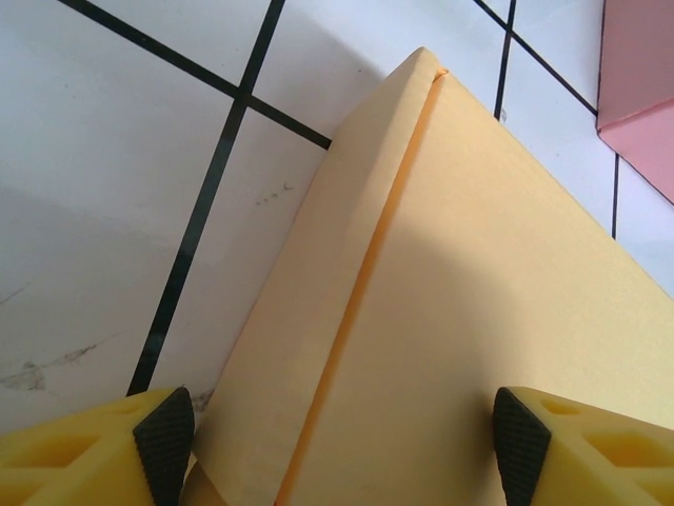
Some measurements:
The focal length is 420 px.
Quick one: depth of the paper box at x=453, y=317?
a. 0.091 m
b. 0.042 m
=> a. 0.091 m
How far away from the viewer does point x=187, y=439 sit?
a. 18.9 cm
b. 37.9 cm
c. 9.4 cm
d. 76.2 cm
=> c. 9.4 cm
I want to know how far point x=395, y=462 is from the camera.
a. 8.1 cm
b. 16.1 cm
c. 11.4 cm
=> a. 8.1 cm
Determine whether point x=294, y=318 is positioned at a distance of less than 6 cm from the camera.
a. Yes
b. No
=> b. No
